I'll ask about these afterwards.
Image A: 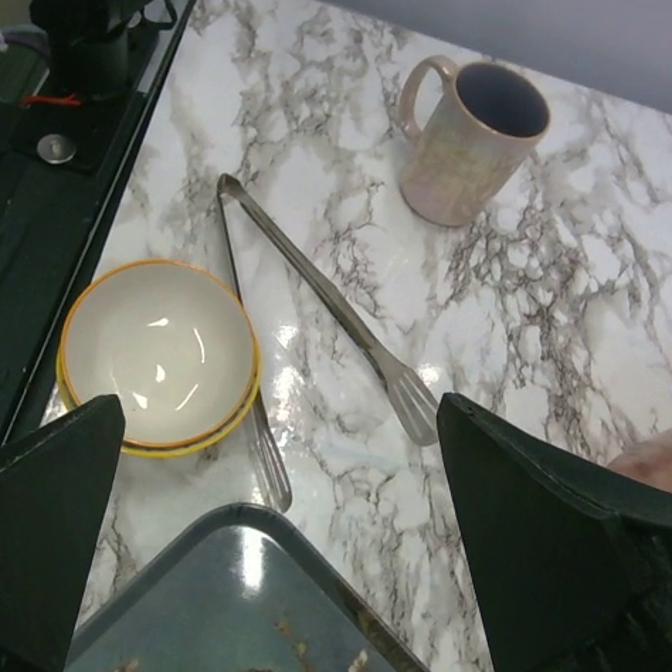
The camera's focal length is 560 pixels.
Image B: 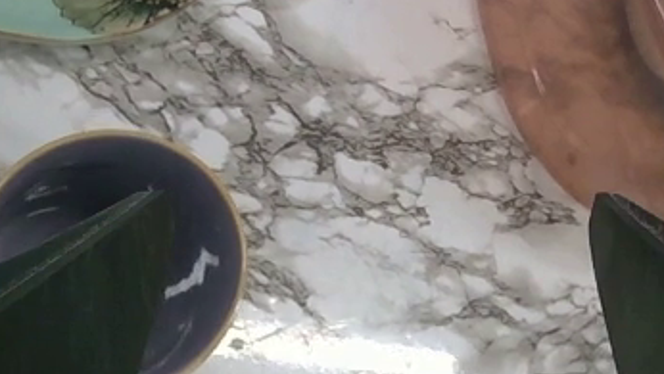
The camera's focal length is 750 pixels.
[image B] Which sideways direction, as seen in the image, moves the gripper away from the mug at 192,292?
right
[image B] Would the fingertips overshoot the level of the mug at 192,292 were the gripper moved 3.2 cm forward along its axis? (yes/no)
No
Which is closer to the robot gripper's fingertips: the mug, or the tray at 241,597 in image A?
tray
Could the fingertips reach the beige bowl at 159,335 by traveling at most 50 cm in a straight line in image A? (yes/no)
Yes
